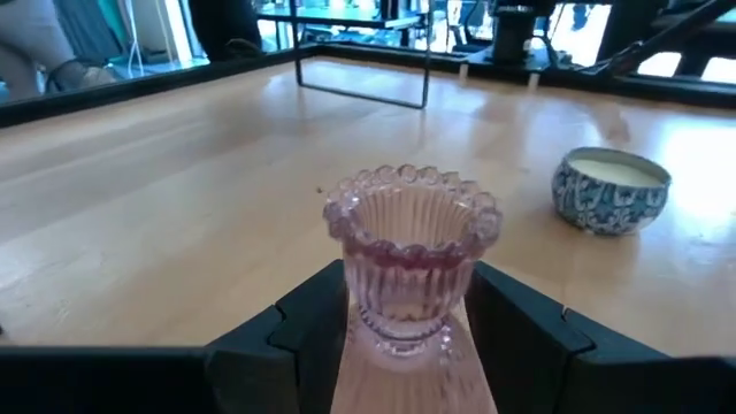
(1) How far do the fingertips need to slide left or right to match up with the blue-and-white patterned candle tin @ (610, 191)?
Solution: right: 123 millimetres
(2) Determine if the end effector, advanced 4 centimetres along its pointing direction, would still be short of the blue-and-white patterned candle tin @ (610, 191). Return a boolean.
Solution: true
